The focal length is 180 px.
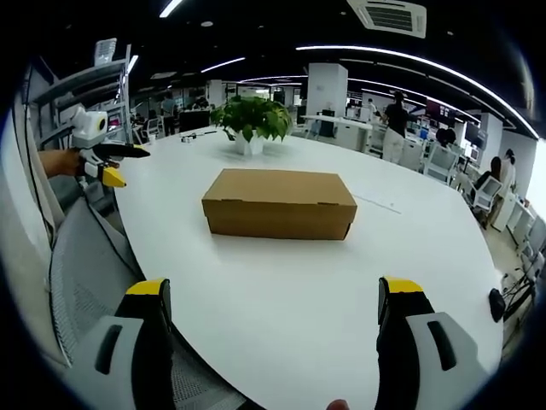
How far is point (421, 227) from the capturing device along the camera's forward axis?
390 millimetres

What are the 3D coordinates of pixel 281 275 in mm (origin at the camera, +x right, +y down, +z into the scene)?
(12, 126, 291)

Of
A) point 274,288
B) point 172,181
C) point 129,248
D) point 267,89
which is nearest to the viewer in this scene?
point 274,288

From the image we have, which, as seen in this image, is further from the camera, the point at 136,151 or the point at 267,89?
the point at 267,89

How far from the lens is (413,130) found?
149.17 inches

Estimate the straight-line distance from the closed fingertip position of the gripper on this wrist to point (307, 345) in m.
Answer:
0.154

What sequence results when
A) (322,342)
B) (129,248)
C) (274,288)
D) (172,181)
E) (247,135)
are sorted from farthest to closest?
(247,135)
(172,181)
(129,248)
(274,288)
(322,342)

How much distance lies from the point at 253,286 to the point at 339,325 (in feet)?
0.492

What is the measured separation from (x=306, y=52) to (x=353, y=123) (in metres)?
2.997

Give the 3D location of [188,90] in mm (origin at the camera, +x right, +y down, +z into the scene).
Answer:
(-3200, -4177, 5291)

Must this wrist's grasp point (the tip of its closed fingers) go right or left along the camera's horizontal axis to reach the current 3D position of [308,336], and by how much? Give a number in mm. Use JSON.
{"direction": "right", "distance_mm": 36}

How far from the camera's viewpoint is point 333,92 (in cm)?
457.3

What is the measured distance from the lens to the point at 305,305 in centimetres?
24.1

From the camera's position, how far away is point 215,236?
0.369 meters

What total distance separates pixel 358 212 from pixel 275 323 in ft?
1.195

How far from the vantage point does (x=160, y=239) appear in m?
0.344

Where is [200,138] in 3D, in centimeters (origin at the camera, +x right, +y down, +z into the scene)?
(-55.7, -48.1, 123.5)

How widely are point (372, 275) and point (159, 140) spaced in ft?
5.883

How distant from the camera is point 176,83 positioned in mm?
4862

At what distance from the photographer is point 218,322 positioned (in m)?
0.210

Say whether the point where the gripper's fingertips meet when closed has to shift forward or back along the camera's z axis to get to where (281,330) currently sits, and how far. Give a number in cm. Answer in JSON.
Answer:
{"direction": "forward", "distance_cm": 7.7}

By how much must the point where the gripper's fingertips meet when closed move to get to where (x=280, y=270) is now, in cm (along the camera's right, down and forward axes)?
(0.0, 6.5, 17.3)

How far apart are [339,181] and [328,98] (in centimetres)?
558.3

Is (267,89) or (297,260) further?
(267,89)

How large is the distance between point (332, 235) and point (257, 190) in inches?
7.06

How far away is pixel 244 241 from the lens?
360 mm
